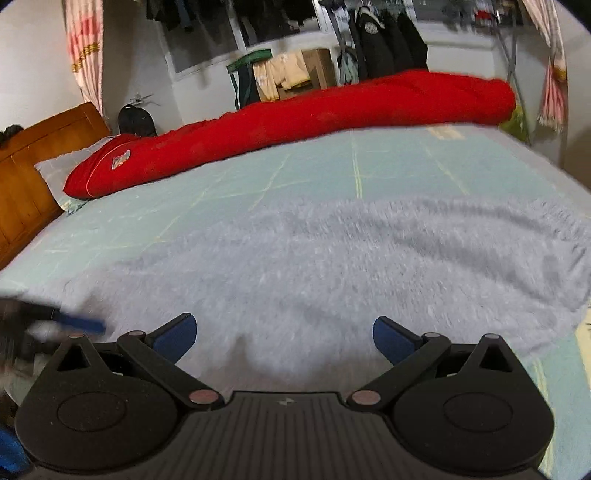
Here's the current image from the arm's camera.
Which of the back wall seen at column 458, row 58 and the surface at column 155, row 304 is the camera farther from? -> back wall seen at column 458, row 58
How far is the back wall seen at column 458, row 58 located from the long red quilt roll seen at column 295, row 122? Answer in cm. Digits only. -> 227.0
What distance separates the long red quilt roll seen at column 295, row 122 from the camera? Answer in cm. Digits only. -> 73.3
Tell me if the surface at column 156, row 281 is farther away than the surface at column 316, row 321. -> yep
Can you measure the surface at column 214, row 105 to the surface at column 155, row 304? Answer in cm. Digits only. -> 272.5
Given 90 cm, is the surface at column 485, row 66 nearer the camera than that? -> nope
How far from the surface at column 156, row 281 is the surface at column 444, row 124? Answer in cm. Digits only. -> 83.4
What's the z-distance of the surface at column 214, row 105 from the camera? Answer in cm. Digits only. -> 244.8
